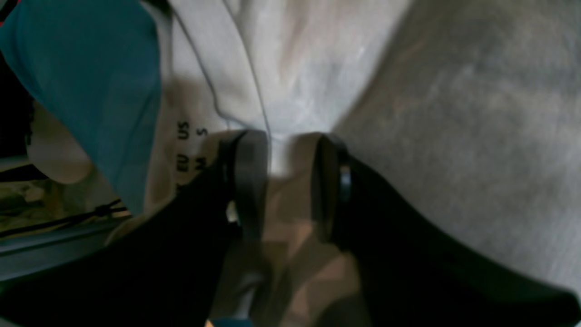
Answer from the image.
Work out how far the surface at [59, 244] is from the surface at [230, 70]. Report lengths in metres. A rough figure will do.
About 0.27m
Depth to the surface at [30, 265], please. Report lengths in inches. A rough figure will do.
About 9in
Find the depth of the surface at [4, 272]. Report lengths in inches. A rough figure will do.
About 8in
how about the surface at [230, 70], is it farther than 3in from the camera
Yes
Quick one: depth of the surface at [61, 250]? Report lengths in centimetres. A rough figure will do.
About 24cm
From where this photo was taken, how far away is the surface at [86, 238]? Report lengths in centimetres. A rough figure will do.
About 26cm
